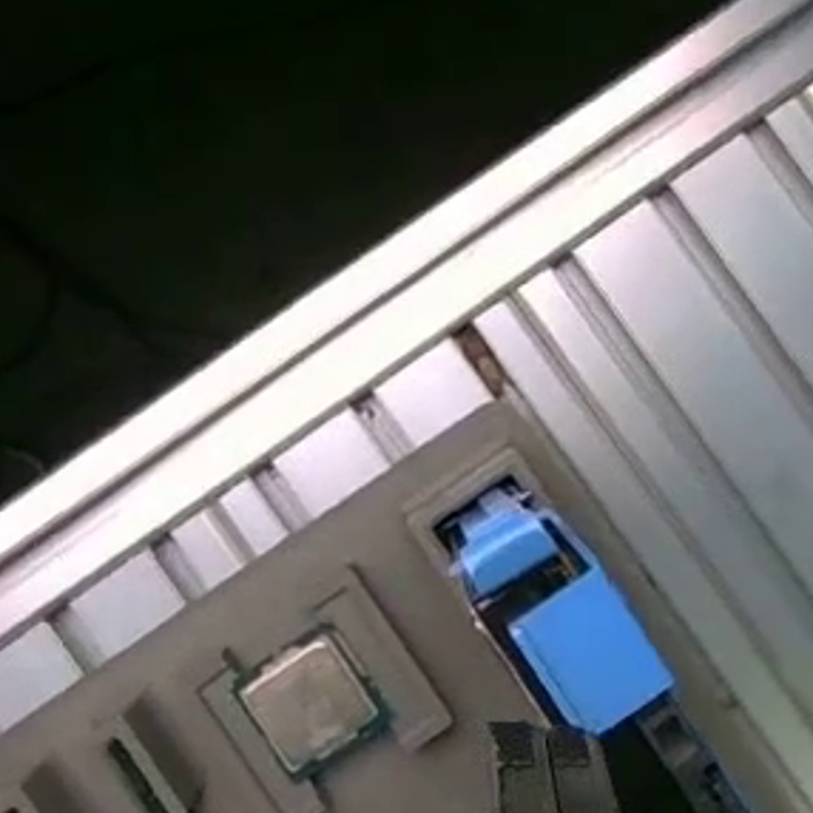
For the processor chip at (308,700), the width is 1.3 inches.
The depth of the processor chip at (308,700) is 13.4 inches.
